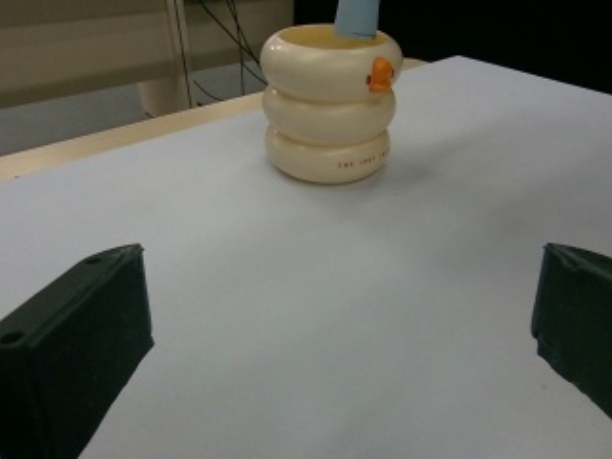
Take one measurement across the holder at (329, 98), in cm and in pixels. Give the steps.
Real span ≈ 9.8 cm
Opposite edges: (262, 104), (394, 104)
Span in pixels = 394 - 262 = 132 px
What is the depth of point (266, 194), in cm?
31.4
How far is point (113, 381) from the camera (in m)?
0.076
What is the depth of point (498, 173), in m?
0.349
